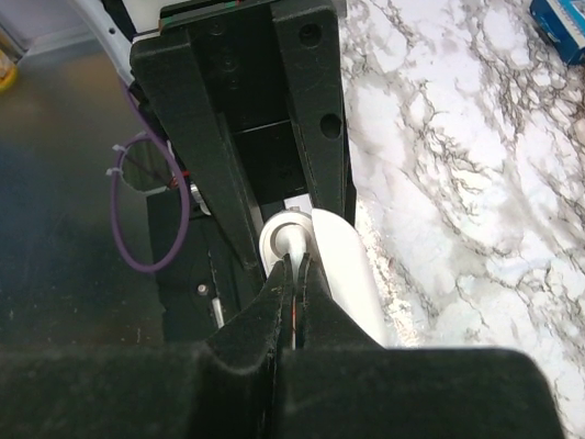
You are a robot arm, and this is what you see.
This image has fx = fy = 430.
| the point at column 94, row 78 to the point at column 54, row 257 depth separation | 11 centimetres |
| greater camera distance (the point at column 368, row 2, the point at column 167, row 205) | the point at column 368, row 2 |
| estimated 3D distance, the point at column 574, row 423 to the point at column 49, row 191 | 62 centimetres |
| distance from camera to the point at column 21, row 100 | 62 centimetres |
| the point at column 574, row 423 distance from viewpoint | 37 centimetres |
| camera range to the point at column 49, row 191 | 55 centimetres |
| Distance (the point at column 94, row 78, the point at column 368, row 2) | 41 centimetres |
